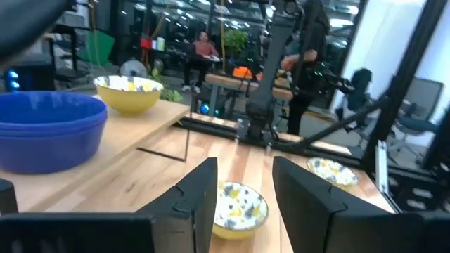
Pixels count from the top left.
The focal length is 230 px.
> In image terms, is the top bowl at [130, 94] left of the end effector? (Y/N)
Y
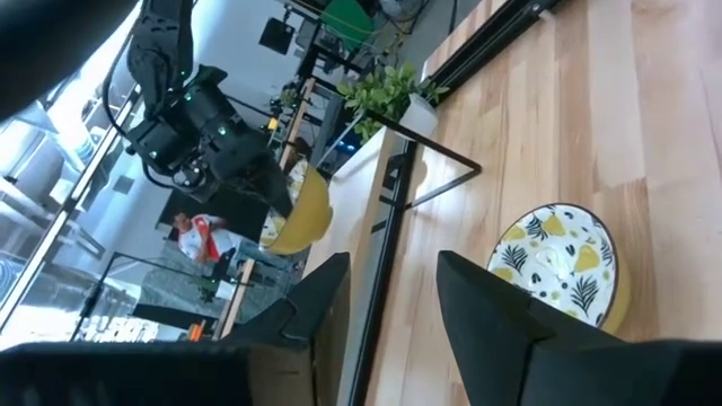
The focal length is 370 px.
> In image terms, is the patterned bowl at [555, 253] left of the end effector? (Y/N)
N
